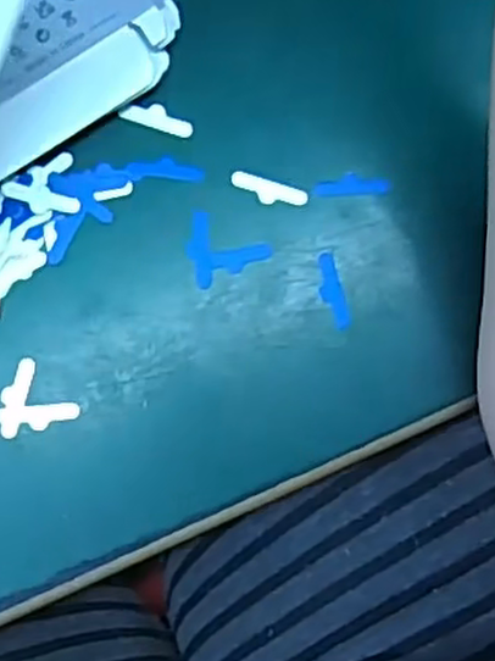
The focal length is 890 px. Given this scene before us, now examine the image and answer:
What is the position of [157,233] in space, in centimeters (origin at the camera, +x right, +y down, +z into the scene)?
(-3.1, -3.3, 30.3)

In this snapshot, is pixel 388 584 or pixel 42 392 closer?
pixel 42 392

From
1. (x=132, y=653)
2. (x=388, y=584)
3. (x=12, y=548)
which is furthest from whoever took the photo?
(x=132, y=653)

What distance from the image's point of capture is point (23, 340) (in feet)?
0.969

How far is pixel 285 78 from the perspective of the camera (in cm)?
31.4

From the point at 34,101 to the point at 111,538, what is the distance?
5.76 inches

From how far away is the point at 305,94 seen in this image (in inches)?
12.40

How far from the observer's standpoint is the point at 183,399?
11.78 inches

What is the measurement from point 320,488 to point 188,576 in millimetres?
93

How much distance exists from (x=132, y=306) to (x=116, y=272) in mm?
13

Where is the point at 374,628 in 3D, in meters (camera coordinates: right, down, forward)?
(0.057, 0.135, 0.406)

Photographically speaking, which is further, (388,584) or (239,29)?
(388,584)

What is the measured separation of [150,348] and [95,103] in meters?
0.084

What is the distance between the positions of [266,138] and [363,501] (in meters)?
0.189

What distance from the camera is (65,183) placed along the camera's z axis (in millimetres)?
300

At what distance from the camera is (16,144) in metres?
0.290

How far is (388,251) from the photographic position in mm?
309

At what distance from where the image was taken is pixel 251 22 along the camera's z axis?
1.025 ft

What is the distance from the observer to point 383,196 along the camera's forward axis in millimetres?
311

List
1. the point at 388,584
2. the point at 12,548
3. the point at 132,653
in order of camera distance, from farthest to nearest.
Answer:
the point at 132,653 > the point at 388,584 > the point at 12,548

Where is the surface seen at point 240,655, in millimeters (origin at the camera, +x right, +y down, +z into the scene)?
(-3, 159, 435)
